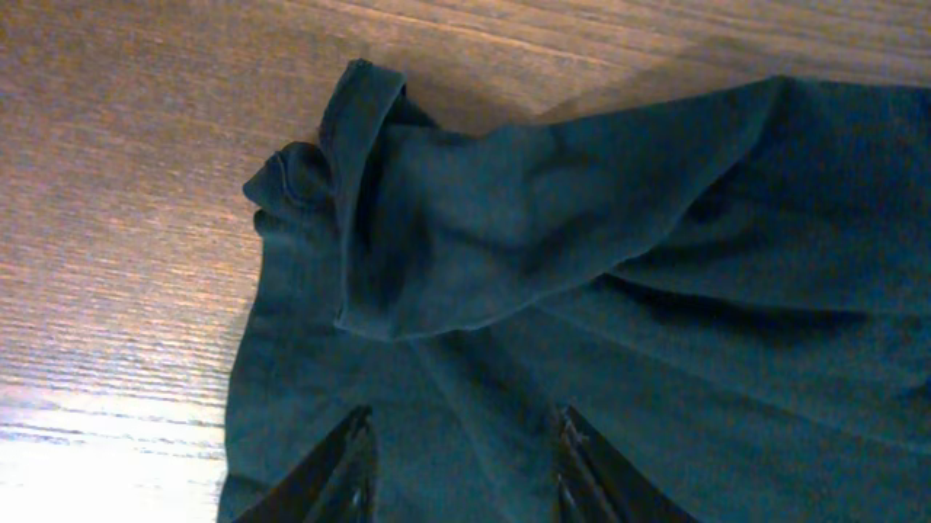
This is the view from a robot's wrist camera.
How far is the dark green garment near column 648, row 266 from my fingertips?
9.5 cm, roughly.

